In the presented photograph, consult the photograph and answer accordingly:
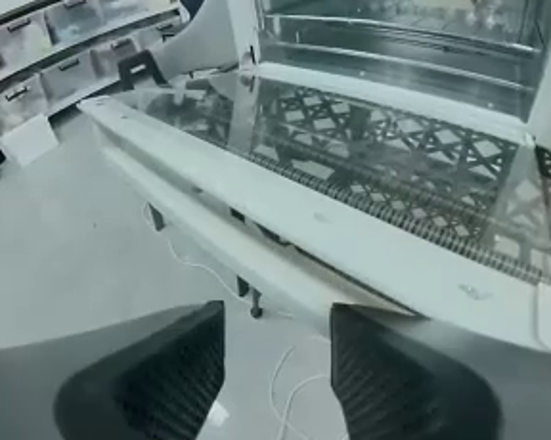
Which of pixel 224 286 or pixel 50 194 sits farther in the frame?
pixel 50 194

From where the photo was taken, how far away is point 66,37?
5.463 feet

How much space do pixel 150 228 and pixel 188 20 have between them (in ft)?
7.66

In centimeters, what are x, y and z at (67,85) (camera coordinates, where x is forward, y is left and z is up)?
(190.3, 172.3, 104.0)

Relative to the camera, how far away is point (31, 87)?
5.397 ft

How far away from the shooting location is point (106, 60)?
2.05 m

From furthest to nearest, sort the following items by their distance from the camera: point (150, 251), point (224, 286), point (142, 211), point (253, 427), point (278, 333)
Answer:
point (142, 211) → point (150, 251) → point (224, 286) → point (278, 333) → point (253, 427)

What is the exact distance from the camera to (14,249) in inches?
45.13

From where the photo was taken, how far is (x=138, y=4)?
201.4cm

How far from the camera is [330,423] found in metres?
0.64

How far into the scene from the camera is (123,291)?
37.46 inches

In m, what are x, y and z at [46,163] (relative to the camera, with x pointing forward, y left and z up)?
(1.649, 1.561, 0.327)

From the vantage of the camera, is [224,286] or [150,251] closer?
[224,286]

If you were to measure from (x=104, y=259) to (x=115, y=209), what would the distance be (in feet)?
0.94

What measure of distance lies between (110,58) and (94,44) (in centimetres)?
17.8

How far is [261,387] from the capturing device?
71.3cm

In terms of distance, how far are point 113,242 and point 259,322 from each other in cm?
70.5

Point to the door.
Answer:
(370, 167)
